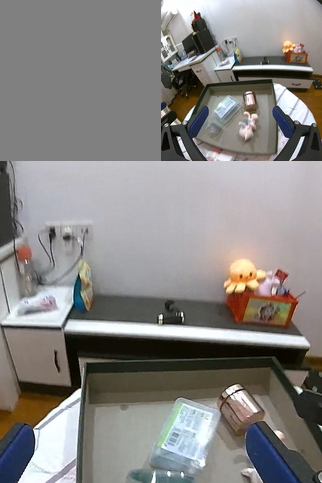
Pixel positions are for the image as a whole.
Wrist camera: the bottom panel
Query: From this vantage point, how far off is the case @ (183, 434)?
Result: 0.259 meters
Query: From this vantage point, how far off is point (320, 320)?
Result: 1.503 meters
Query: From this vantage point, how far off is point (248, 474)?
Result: 0.242 meters
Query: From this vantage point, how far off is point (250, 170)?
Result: 1.063 meters
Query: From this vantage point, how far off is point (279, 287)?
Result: 1.286 meters
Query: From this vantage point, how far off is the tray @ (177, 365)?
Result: 0.339 meters
